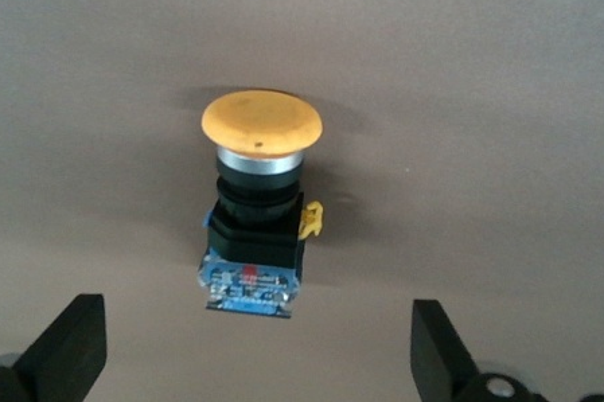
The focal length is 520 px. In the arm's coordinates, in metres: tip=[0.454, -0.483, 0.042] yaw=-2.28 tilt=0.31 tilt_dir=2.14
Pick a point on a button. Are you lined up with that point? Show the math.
Button: pixel (260, 207)
Going straight down, the gripper lands at: (268, 284)
Gap right in the picture ≈ -0.001 m
Gap up in the picture ≈ 0.032 m
Picture right, in the arm's axes = (cos(yaw), sin(yaw)) = (cos(-2.28), sin(-2.28)) = (-0.651, -0.759)
Picture up, in the arm's axes = (-sin(yaw), cos(yaw)) = (0.759, -0.651)
Move = gap right × picture right + gap up × picture up = -0.001 × (-0.651, -0.759) + 0.032 × (0.759, -0.651) = (0.025, -0.020) m
Goal = tip + move = (0.454, -0.483) + (0.025, -0.020) = (0.479, -0.503) m
Length of the move = √(0.025² + (-0.020)²) = 0.032 m
Lined up (within 0.02 m)? 0.032 ≥ 0.02, so no
